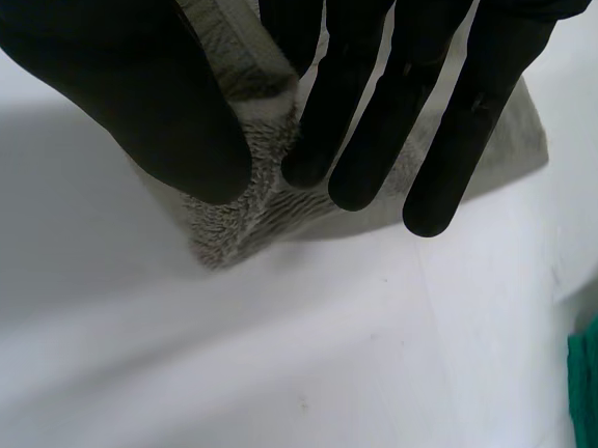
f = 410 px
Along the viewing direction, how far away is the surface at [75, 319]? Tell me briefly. Around 17.7cm.
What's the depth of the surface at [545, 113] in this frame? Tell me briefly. 37.7cm or so.
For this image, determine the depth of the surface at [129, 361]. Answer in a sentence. I'd estimate 18.4cm.
